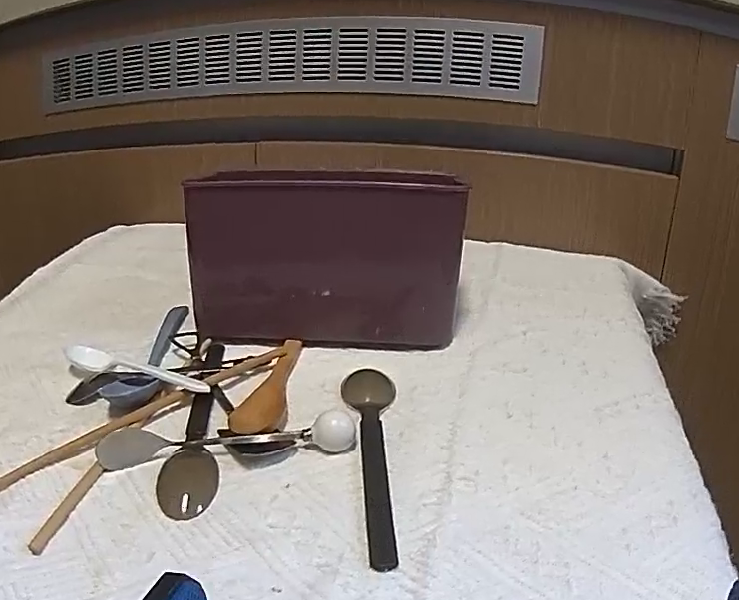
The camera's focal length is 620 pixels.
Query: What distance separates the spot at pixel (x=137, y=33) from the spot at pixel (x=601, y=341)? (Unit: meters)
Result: 0.597
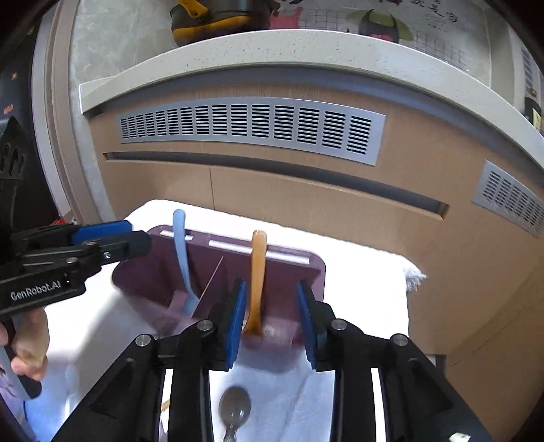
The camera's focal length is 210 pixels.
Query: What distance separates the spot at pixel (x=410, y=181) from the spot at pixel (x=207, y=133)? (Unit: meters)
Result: 0.353
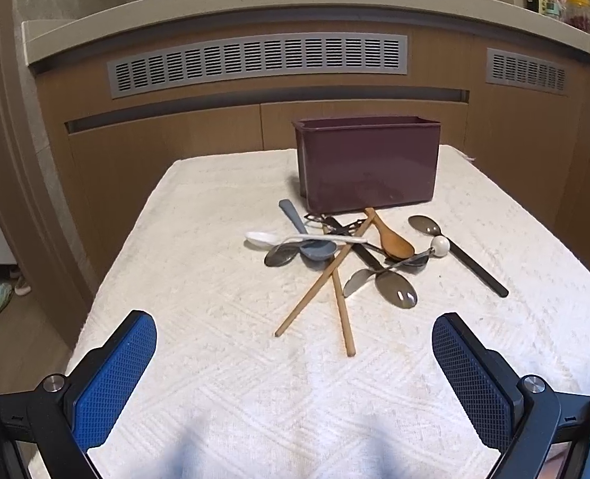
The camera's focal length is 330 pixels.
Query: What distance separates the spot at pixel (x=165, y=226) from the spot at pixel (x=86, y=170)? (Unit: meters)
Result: 0.405
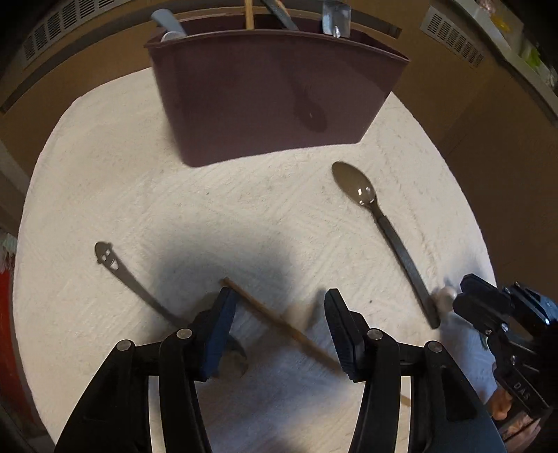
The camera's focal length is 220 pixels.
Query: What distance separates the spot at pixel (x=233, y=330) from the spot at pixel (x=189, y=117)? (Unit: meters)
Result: 0.134
